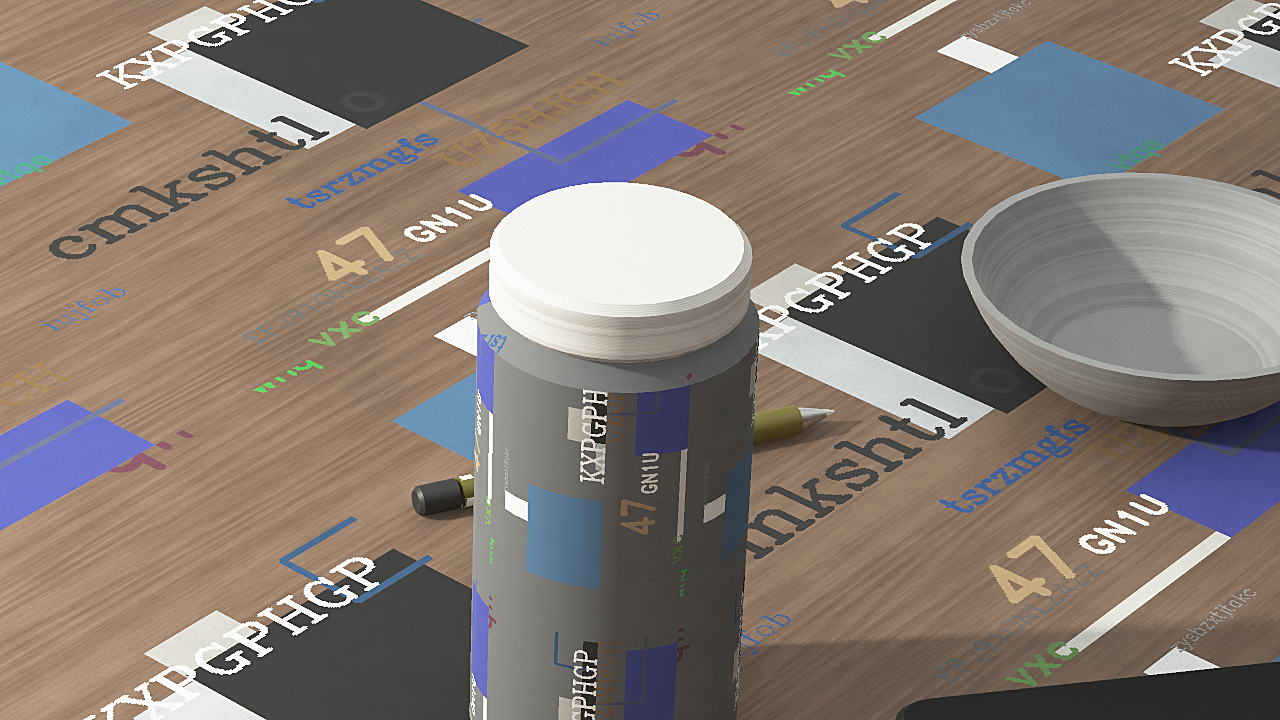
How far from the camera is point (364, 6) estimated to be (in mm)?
1360

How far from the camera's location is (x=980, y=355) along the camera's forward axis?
46.90 inches

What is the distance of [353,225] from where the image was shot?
1241 mm

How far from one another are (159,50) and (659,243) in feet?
1.321

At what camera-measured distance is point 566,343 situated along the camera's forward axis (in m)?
0.946

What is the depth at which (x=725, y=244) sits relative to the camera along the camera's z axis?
96.5cm

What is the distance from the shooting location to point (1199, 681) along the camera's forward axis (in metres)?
1.048

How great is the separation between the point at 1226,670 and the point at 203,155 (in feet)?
1.239

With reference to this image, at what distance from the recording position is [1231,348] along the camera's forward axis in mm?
1192

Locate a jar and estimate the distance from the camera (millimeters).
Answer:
(612,458), 956 millimeters

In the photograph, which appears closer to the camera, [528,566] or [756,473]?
[528,566]

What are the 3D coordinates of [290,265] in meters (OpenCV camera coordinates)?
(-0.100, -0.027, 1.220)

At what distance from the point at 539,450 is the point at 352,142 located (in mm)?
340

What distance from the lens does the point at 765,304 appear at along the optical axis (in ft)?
3.972

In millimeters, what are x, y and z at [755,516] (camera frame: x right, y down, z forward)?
(30, 41, 1118)

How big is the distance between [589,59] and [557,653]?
38.4 centimetres

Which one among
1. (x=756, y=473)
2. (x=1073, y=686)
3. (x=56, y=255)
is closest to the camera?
(x=1073, y=686)

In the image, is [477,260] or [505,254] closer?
[505,254]
